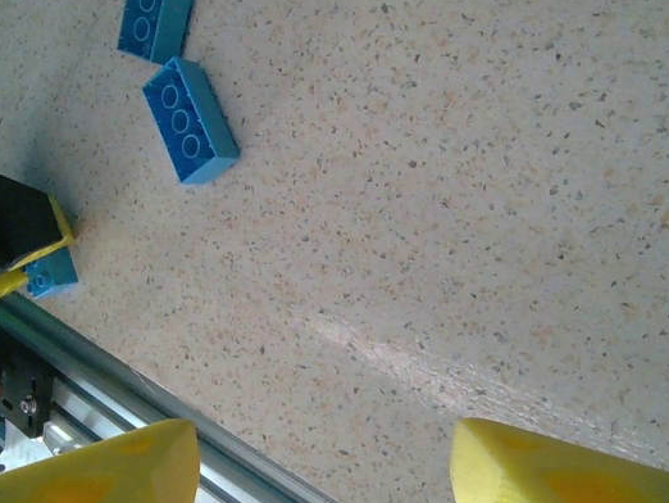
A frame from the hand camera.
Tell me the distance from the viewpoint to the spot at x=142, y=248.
334 millimetres

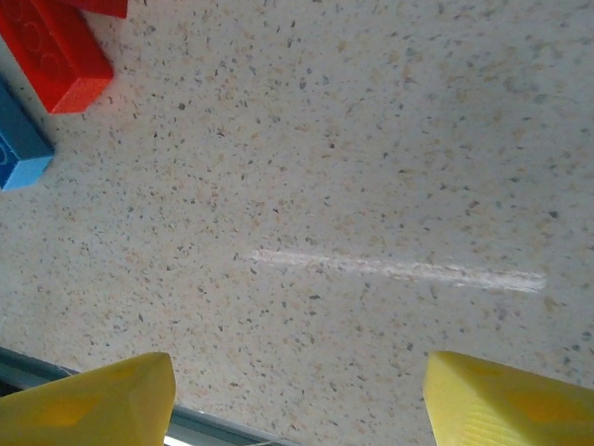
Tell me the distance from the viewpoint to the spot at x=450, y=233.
151 millimetres

